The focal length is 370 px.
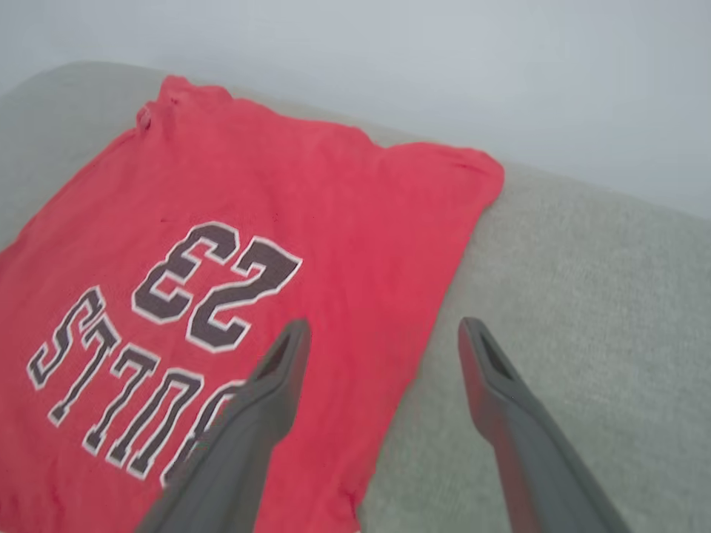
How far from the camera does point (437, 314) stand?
23.3cm

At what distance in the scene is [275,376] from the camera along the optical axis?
8.4 centimetres

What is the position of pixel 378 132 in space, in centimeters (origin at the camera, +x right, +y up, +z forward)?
(2.2, 13.0, 35.5)

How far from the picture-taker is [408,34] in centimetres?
40.1

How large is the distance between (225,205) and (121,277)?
90mm

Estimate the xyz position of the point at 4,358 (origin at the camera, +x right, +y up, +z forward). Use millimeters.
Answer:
(-234, -61, 247)

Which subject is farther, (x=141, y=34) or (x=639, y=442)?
(x=141, y=34)

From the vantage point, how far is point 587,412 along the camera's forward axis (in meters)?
0.20

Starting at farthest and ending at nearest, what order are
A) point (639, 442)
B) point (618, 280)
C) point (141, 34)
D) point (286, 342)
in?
point (141, 34), point (618, 280), point (639, 442), point (286, 342)

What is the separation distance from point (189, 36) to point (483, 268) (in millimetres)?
568

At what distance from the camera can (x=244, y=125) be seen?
0.35 m

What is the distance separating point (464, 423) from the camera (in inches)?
7.84

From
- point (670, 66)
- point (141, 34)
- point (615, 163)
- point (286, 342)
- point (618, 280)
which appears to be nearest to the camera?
point (286, 342)

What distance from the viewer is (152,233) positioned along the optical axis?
0.949ft

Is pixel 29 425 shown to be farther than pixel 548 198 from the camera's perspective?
No

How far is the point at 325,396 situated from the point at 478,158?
22.7cm

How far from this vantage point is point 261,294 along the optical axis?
25.0cm

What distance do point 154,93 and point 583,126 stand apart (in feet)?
1.58

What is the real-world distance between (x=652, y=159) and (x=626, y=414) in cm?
32.4

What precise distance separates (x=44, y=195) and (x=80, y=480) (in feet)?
0.90

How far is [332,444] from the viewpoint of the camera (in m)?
0.20

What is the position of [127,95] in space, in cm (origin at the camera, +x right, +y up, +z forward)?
(-26.6, 20.0, 43.3)

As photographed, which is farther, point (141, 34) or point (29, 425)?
point (141, 34)
